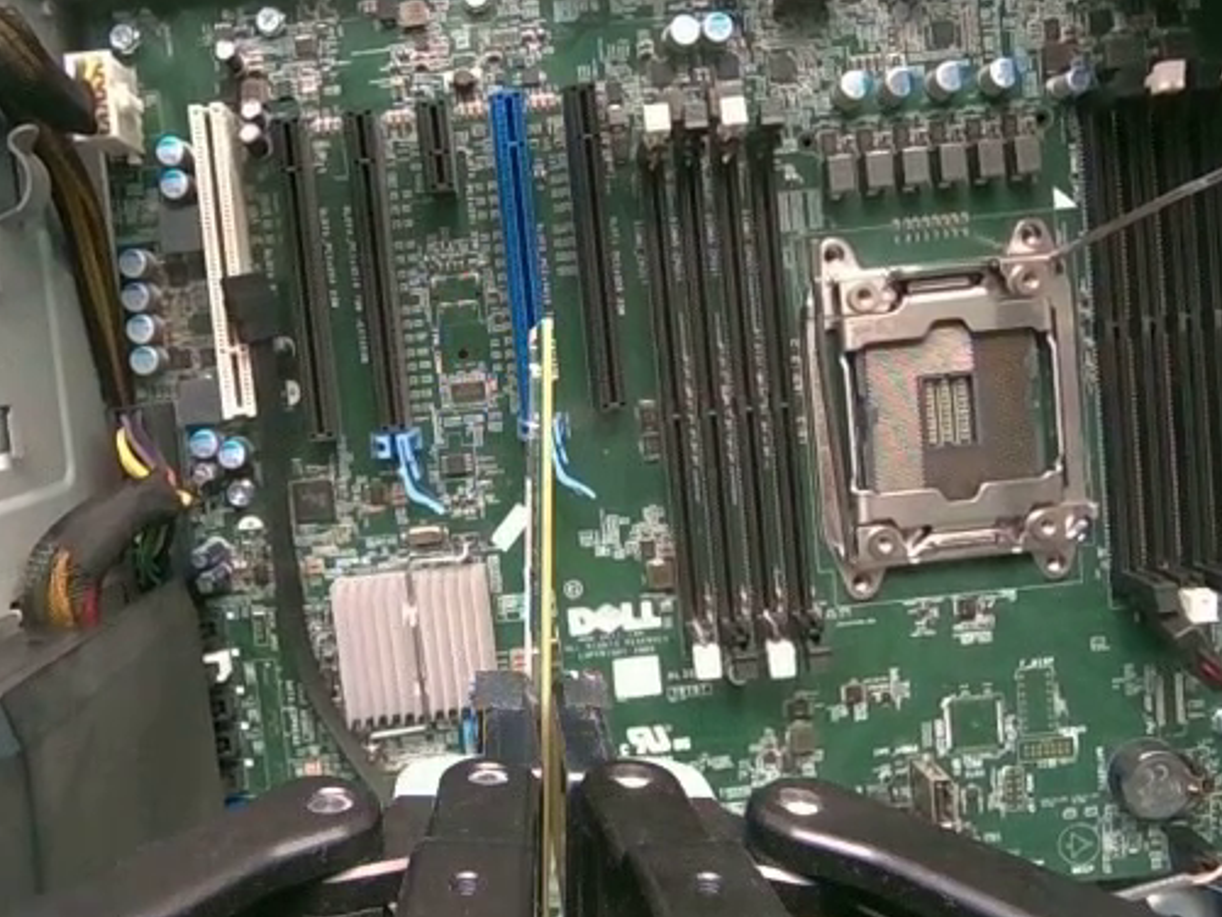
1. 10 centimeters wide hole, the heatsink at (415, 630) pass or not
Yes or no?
yes
